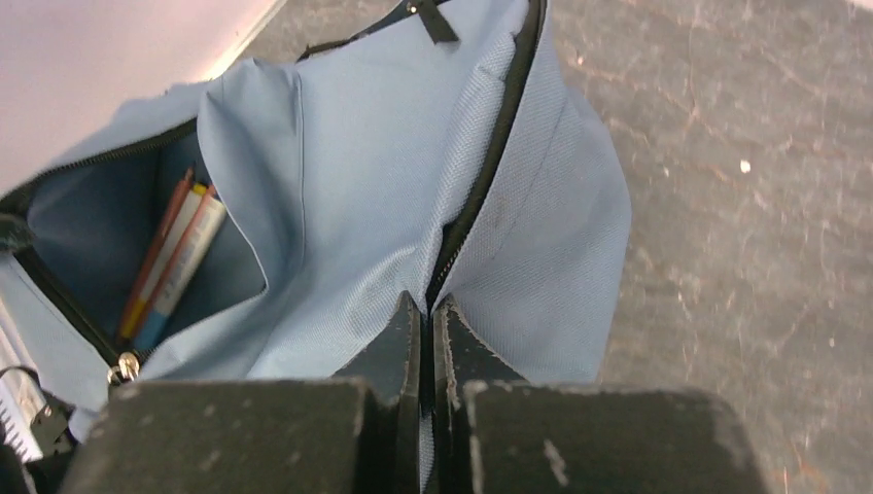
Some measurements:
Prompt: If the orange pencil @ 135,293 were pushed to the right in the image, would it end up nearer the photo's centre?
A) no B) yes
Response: B

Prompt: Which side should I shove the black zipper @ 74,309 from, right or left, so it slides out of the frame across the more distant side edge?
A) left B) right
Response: A

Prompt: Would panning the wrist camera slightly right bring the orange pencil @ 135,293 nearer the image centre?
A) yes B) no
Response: B

